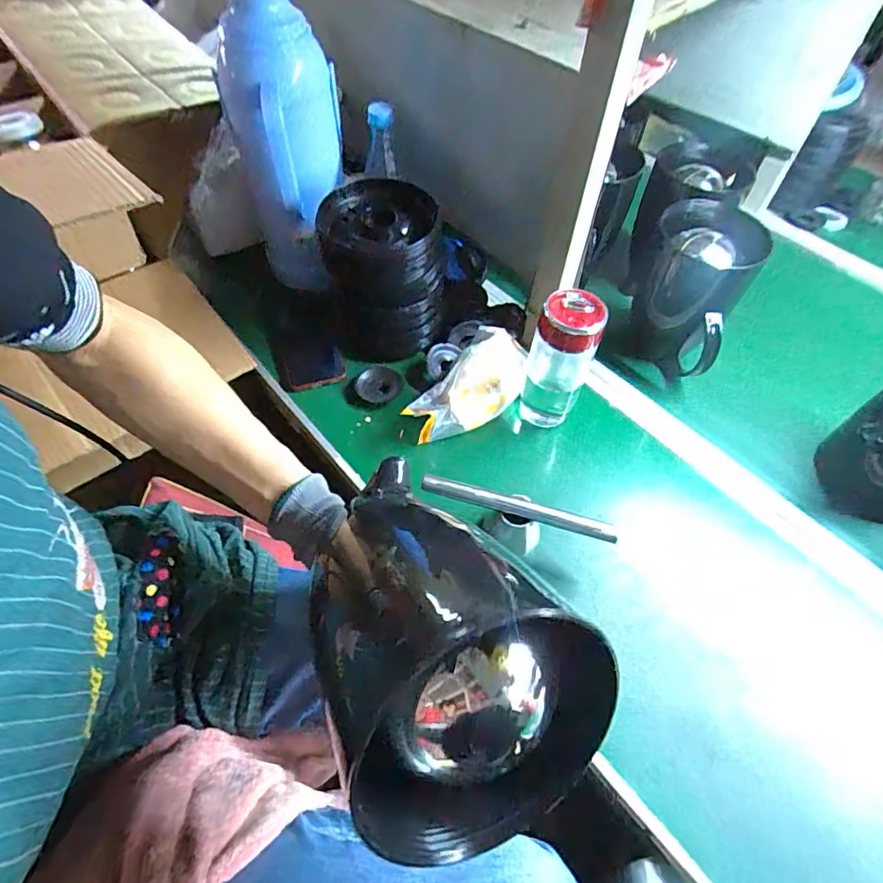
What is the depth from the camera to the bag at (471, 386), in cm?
67.5
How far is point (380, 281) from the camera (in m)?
0.618
